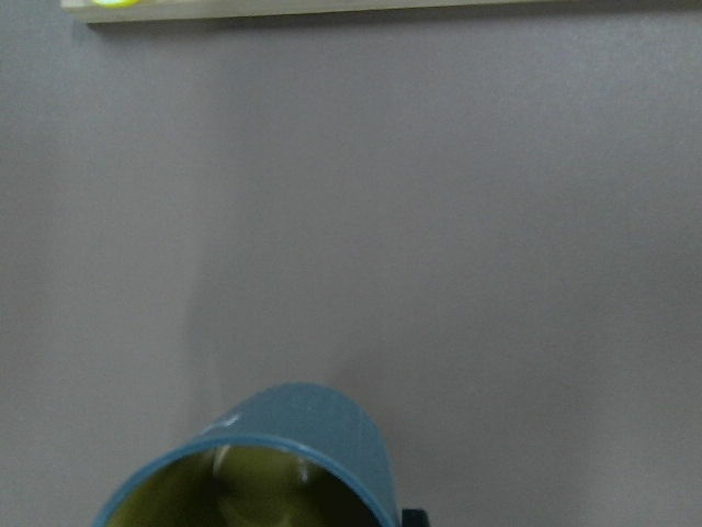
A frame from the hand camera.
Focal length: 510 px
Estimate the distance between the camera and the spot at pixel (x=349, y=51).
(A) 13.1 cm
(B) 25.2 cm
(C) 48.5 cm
B

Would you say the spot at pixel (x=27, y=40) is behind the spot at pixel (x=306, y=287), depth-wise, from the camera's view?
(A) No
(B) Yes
B

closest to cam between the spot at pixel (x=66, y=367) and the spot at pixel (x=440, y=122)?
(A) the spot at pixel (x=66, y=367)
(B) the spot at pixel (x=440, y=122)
B

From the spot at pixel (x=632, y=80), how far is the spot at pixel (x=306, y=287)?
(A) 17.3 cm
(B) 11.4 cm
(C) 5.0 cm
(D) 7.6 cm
A

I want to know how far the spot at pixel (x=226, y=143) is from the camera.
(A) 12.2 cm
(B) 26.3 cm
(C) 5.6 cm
B

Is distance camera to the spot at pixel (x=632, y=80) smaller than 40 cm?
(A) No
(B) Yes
B

